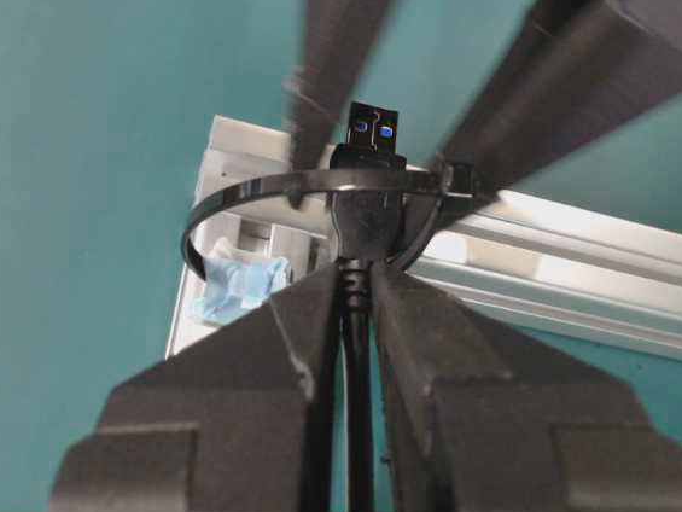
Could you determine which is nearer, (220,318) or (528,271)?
(220,318)

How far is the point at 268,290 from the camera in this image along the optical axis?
180mm

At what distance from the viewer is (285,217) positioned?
0.636 ft

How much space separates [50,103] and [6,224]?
39 millimetres

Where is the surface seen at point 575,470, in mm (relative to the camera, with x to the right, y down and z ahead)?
(22, 20, 72)

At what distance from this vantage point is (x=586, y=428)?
7.7 cm

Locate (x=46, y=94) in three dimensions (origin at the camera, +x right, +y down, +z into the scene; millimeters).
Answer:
(-83, -46, 222)

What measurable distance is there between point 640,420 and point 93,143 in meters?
0.180

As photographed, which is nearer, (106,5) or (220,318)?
(220,318)

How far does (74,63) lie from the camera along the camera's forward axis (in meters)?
0.229

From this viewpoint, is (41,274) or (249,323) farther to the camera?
(41,274)

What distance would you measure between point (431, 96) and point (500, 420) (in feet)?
0.661

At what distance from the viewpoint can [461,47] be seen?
281 mm

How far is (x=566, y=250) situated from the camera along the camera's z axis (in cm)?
22.0

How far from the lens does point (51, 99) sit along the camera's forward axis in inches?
8.72

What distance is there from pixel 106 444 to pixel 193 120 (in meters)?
0.169

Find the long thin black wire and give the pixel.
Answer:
(351,443)

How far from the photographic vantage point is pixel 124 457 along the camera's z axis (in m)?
0.074
